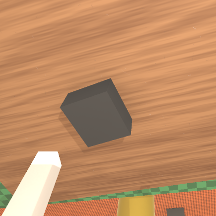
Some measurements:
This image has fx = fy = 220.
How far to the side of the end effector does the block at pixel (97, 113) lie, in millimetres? Left by 50 mm.
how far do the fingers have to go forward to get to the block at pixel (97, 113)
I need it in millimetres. 112 mm.
